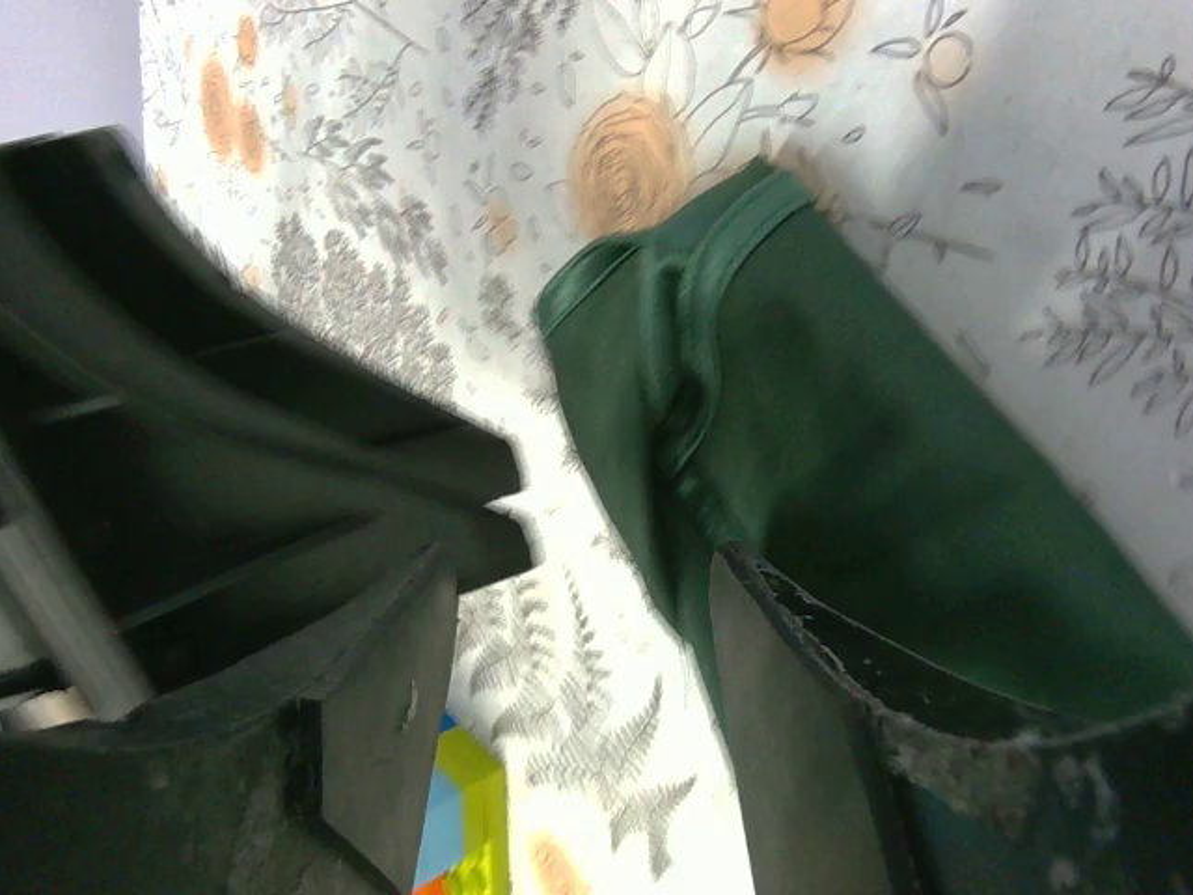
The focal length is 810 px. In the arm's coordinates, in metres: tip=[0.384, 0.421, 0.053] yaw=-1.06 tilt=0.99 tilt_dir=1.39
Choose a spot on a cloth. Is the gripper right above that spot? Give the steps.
Cloth: pixel (1082, 163)
Going straight down, the gripper lands at: (676, 522)
Gap right in the picture ≈ 0.057 m
Gap up in the picture ≈ 0.068 m
Picture right, in the arm's axes = (cos(yaw), sin(yaw)) = (cos(-1.06), sin(-1.06)) = (0.489, -0.872)
Picture up, in the arm's axes = (-sin(yaw), cos(yaw)) = (0.872, 0.489)
Move = gap right × picture right + gap up × picture up = 0.057 × (0.489, -0.872) + 0.068 × (0.872, 0.489) = (0.087, -0.016) m
Goal = tip + move = (0.384, 0.421) + (0.087, -0.016) = (0.471, 0.405) m
Distance to move = √(0.087² + (-0.016)²) = 0.088 m
Lined up (within 0.02 m)? 0.088 ≥ 0.02, so no
